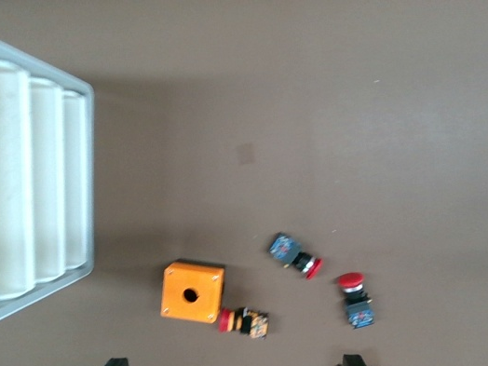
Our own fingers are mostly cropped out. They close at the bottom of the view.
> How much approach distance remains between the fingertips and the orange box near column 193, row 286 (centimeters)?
34.1
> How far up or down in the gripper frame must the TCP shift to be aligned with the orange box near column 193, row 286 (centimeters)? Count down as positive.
5.1
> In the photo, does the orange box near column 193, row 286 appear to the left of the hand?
yes
